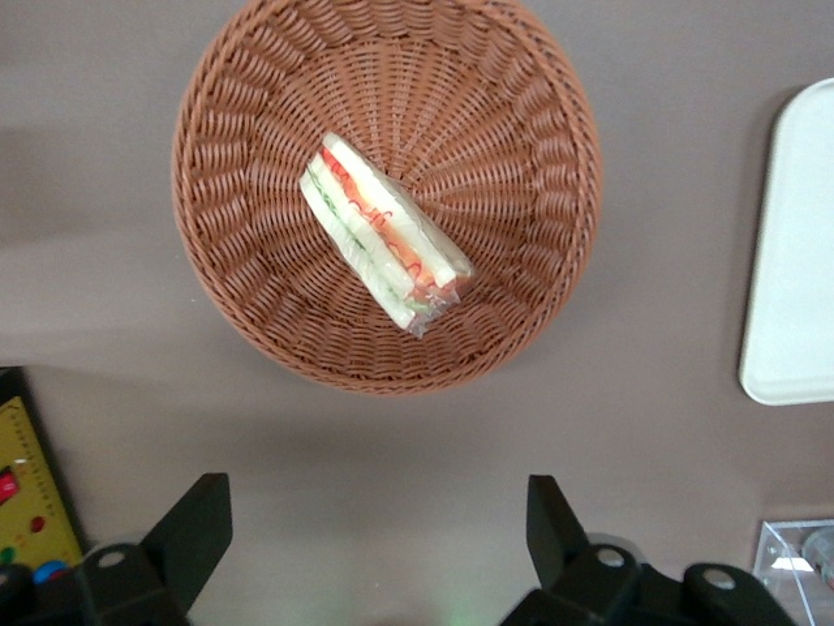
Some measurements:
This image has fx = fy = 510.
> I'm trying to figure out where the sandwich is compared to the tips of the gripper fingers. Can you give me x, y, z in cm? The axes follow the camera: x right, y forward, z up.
(-1.1, 14.7, 10.4)
